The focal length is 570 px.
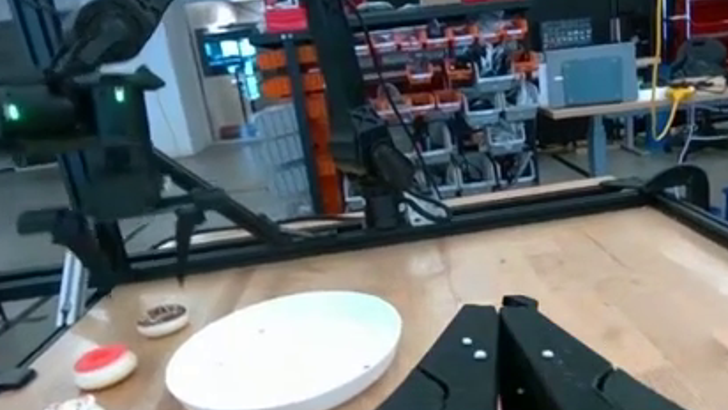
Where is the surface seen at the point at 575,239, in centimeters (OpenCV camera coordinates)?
(25.2, 4.1, 65.4)

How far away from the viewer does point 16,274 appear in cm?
78.7

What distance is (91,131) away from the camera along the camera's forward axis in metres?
0.552

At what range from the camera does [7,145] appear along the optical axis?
0.524 meters

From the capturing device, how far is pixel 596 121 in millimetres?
2185

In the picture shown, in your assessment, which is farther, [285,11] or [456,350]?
[285,11]

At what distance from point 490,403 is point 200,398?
420 millimetres

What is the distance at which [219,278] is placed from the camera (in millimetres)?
727

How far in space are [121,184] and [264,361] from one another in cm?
20.2

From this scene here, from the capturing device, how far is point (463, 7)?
2.001m

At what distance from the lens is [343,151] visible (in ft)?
2.396

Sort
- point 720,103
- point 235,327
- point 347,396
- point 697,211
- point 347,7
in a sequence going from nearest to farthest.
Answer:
point 347,396
point 235,327
point 697,211
point 347,7
point 720,103

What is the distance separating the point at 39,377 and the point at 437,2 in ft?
5.946

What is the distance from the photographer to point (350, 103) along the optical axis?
27.84 inches

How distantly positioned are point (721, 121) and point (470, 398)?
12.880 feet

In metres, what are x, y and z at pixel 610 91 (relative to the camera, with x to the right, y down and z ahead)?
(0.909, -0.421, 2.015)

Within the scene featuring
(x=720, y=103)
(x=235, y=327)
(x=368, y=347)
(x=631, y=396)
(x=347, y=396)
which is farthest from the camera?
(x=720, y=103)

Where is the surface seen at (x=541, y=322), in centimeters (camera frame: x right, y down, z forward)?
(2.9, 1.9, 9.0)

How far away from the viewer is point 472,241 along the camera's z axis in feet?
2.340

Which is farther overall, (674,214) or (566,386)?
(674,214)

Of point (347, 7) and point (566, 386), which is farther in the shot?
point (347, 7)

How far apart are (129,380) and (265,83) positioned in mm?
2001

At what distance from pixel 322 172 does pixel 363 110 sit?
162.3 centimetres
